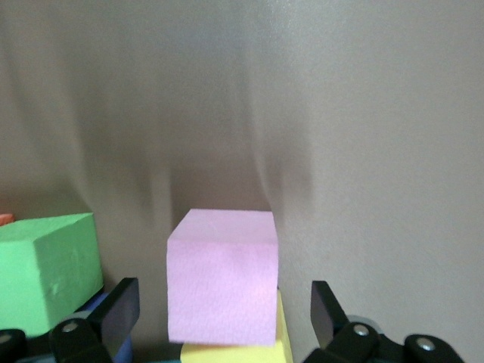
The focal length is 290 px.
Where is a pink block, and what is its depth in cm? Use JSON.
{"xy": [222, 251], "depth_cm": 15.0}
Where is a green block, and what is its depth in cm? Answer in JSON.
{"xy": [51, 274], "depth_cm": 17.3}
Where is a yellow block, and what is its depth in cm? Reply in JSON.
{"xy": [243, 352], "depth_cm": 16.4}
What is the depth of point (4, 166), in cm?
21.8
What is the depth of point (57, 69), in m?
0.20
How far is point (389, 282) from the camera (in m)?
0.22
